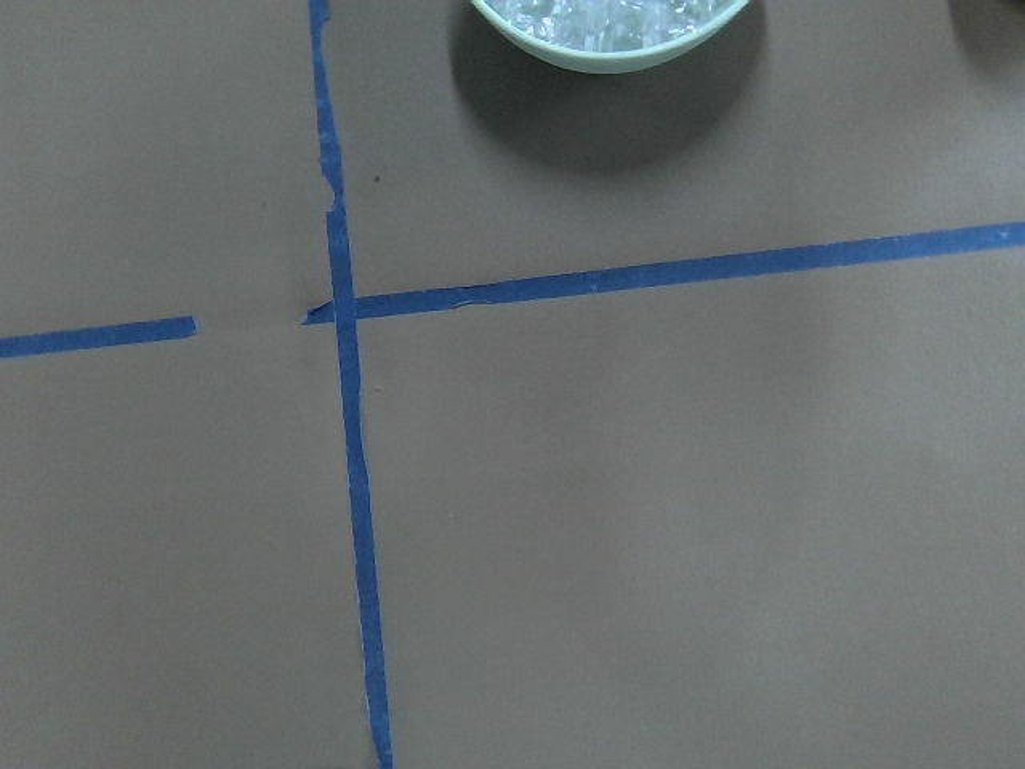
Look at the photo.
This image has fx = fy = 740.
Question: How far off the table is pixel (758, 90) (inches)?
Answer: Roughly 0.0 in.

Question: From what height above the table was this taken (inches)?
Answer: Roughly 12.9 in.

